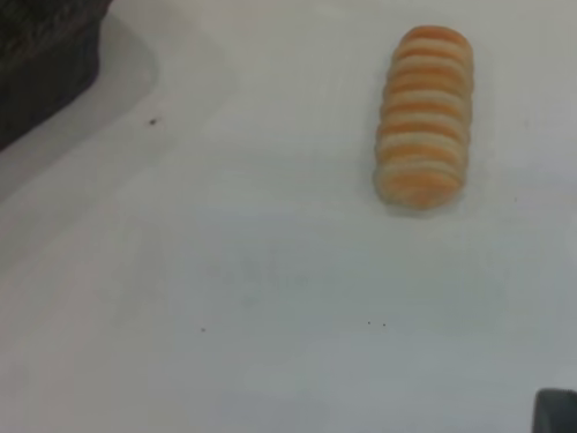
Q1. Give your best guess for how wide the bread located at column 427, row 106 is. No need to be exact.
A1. 6 cm.

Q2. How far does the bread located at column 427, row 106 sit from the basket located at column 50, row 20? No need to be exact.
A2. 25 cm.

